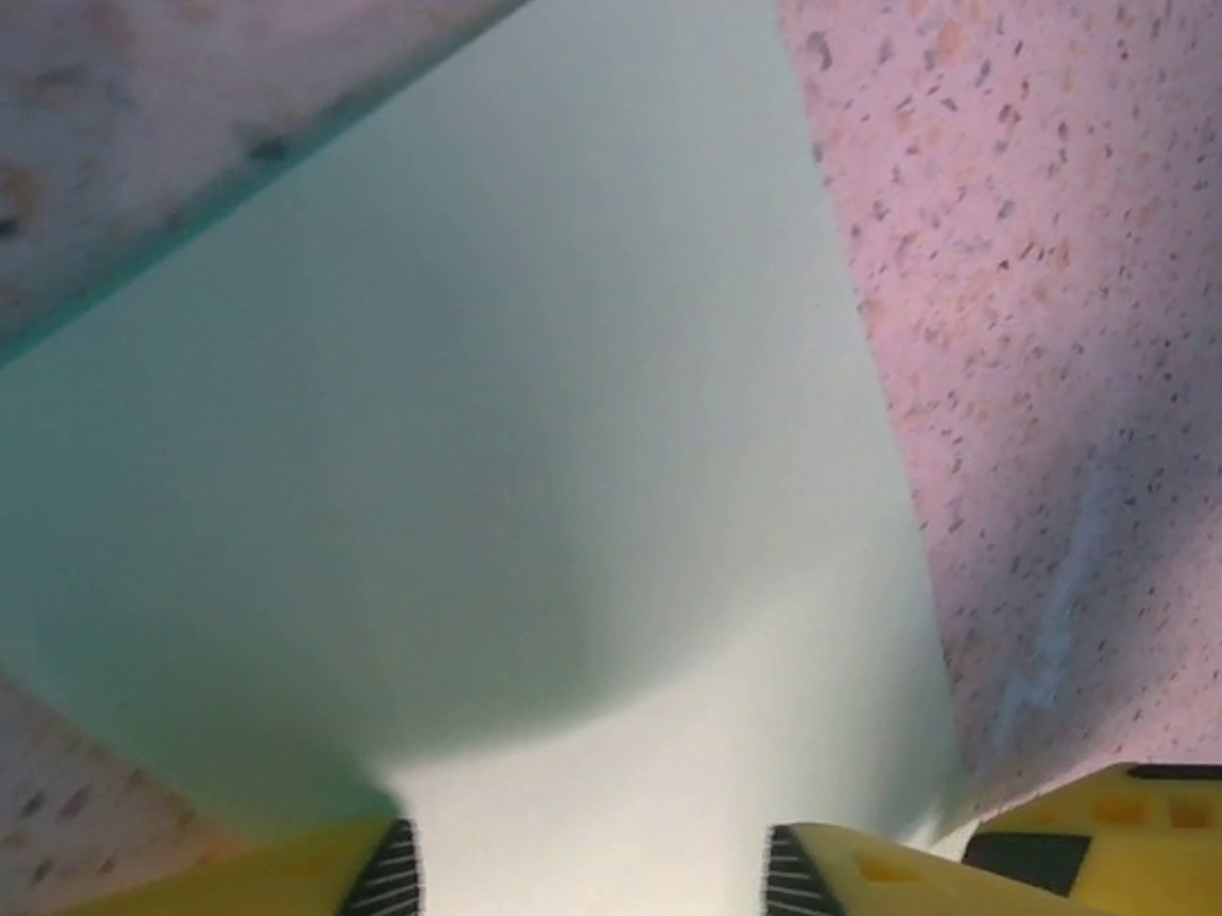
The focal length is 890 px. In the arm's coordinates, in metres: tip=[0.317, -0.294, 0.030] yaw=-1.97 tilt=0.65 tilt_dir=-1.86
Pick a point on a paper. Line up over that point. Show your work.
Paper: at (468, 493)
Going straight down, the gripper lands at: (497, 766)
Error right in the picture ≈ -0.002 m
Error up in the picture ≈ 0.036 m
Picture right, in the arm's axes = (cos(yaw), sin(yaw)) = (cos(-1.97), sin(-1.97)) = (-0.389, -0.921)
Picture up, in the arm's axes = (-sin(yaw), cos(yaw)) = (0.921, -0.389)
Move = error right * picture right + error up * picture up = -0.002 * (-0.389, -0.921) + 0.036 * (0.921, -0.389) = (0.034, -0.012) m
Goal = tip + move = (0.317, -0.294) + (0.034, -0.012) = (0.351, -0.306) m
Length of the move = sqrt(0.034^2 + (-0.012)^2) = 0.036 m
Lined up before moving (within 0.02 m)? 0.036 >= 0.02, so no
